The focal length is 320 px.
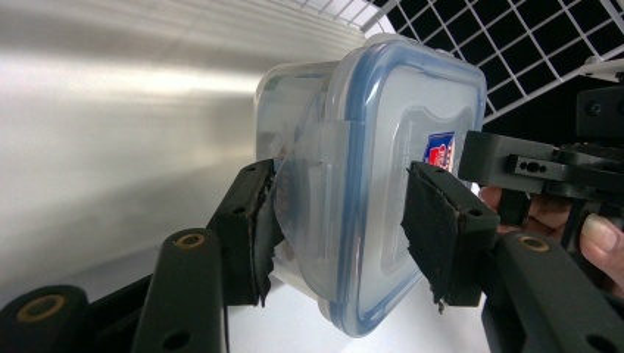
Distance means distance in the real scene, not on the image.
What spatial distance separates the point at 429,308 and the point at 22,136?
25.7 centimetres

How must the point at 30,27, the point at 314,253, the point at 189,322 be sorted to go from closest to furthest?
1. the point at 189,322
2. the point at 314,253
3. the point at 30,27

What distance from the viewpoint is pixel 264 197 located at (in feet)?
0.290

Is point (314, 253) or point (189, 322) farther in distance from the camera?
point (314, 253)

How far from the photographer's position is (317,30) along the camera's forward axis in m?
0.277

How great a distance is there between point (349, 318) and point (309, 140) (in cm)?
5.4

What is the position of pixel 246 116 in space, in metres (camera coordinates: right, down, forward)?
(-0.036, -0.033, 0.173)

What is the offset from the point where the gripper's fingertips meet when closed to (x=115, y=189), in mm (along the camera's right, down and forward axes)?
(-80, -3, 0)

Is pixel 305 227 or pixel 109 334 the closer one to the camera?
pixel 109 334

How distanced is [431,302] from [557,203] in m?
0.113

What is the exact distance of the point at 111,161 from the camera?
0.116m

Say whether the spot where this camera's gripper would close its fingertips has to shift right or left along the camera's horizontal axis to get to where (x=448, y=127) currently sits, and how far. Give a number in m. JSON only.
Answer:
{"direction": "right", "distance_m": 0.051}

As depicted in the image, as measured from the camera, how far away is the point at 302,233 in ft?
0.318

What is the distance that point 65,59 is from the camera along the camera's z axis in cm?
11.9

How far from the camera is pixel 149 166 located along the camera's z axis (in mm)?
125

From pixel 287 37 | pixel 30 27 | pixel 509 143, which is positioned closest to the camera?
pixel 30 27

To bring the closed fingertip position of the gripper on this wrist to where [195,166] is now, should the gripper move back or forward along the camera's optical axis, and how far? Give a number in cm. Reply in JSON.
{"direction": "forward", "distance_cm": 2.6}

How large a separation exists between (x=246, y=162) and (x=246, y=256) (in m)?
0.091

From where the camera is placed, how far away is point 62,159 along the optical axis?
0.106m

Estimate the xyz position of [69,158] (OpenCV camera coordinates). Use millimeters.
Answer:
(-82, -6, 107)

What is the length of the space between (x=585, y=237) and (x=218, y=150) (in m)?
0.187

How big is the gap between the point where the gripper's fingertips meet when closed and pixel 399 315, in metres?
0.142

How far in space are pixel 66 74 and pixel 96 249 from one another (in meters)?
0.066

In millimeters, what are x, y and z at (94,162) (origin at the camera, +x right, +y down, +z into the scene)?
(-77, -5, 112)

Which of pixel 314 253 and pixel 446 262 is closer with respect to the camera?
pixel 446 262

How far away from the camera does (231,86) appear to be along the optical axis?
0.175 metres

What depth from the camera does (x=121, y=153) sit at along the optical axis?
0.120 metres
